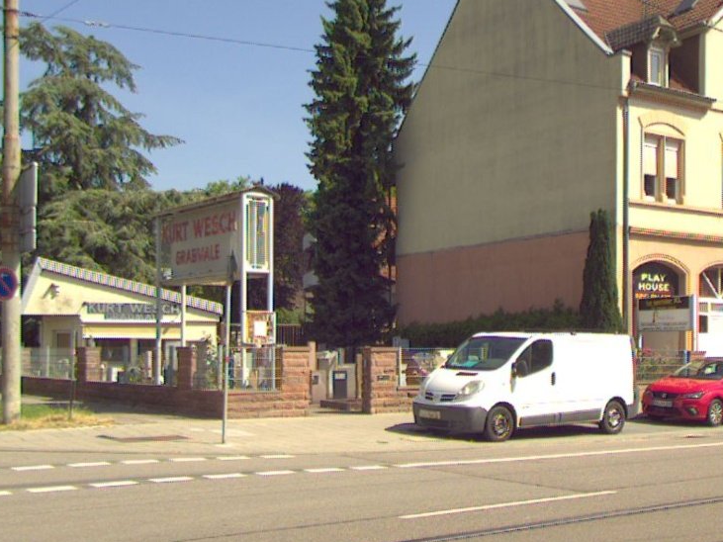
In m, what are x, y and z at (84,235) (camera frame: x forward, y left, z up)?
(64.97, 18.31, 2.16)

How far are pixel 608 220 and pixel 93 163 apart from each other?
5306 cm

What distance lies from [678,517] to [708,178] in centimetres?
2702

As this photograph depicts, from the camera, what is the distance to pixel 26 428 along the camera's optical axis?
52.5ft

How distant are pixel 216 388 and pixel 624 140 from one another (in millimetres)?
17402

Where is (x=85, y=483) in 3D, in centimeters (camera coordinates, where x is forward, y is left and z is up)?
(1037, 295, -218)

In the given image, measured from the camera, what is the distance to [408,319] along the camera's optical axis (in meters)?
37.7

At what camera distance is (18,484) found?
10.2 meters

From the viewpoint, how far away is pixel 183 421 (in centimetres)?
1764

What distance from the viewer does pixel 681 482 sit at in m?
10.5

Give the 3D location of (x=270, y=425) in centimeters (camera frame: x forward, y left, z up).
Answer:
(1732, 162, -267)

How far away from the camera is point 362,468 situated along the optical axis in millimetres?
11513

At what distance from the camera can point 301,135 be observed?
39.7 metres

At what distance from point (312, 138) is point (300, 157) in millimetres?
1246

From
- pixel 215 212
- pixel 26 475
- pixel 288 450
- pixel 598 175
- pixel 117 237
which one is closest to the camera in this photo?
pixel 26 475

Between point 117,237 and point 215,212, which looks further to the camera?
point 117,237

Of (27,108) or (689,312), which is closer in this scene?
(689,312)

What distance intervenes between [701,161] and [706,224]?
2.01 meters

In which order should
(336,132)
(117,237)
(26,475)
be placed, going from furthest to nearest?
1. (117,237)
2. (336,132)
3. (26,475)

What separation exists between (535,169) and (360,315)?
33.7 ft

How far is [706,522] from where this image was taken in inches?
315

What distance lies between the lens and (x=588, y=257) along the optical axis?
2987 centimetres

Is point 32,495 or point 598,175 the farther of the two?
point 598,175
